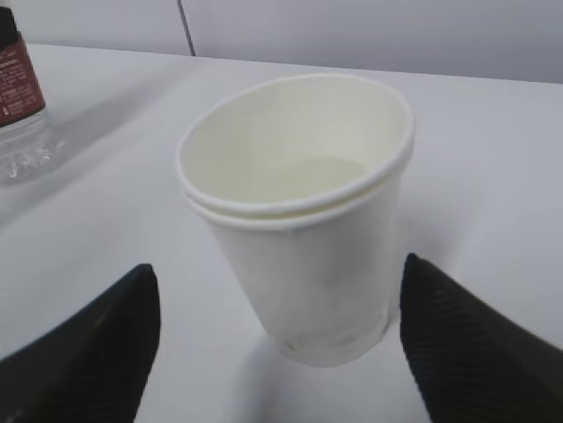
Locate the cup with one point.
(299, 221)
Is it the spot at pixel (493, 31) or the spot at pixel (53, 227) that's closer to the camera? Reply in plain English.
Going with the spot at pixel (53, 227).
Tell me if the spot at pixel (4, 37) is farther away than the spot at pixel (45, 16).
no
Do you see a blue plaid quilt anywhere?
no
